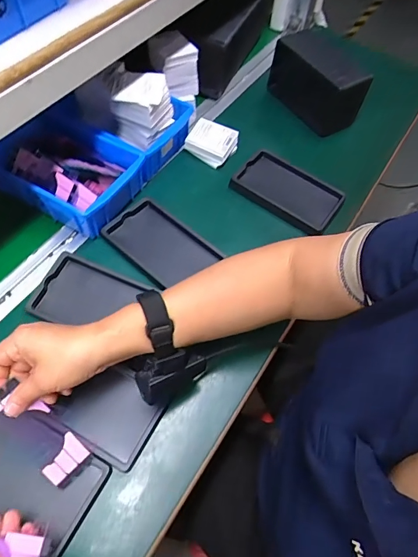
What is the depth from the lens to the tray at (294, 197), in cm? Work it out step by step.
Opposite edges: (243, 165), (333, 218)
Real size across the view ≈ 16.3 cm
Apparent size = √((333 - 243)² + (218 - 165)²) = 104 px
Focal length ≈ 390 px
Distance from the camera = focal length × real size / apparent size = 390 × 16.3 / 104 = 61.1 cm
